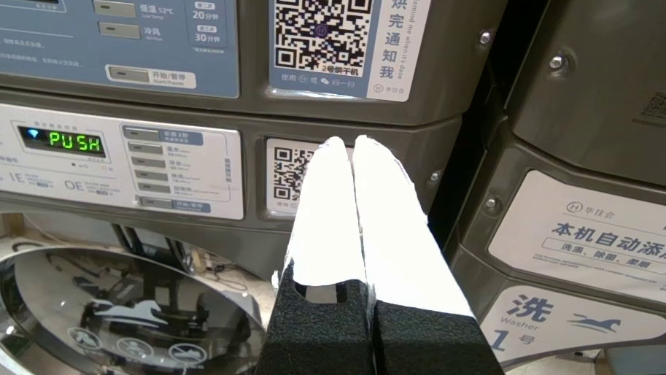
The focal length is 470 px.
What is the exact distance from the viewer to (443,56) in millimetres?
310

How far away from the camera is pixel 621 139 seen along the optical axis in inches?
12.24

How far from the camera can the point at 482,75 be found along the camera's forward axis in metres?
0.36

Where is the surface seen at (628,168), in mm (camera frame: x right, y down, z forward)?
(197, -13, 325)

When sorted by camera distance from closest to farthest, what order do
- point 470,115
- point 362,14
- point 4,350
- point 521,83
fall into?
point 362,14
point 521,83
point 470,115
point 4,350

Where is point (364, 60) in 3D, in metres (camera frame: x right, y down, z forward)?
(0.020, -0.083, 0.309)

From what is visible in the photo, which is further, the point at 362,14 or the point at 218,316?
the point at 218,316

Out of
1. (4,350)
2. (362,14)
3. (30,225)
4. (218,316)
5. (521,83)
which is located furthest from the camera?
(4,350)

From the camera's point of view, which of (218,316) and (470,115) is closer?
(470,115)

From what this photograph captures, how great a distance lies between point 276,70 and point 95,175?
0.19m

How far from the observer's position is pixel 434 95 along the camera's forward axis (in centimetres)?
33.2

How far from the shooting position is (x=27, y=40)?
302 mm

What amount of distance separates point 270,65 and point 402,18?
0.09 m

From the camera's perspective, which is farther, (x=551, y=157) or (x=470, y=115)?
(x=470, y=115)

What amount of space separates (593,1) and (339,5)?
0.14 meters

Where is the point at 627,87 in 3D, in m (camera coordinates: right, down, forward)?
(0.175, -0.060, 0.288)

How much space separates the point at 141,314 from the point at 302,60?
0.42 meters

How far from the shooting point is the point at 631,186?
33.5 cm

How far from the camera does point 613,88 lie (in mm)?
292

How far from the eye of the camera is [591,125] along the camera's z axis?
31.2 centimetres

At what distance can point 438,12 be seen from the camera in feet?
0.94

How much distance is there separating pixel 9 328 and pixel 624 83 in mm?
758

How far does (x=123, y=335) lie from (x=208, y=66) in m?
0.46
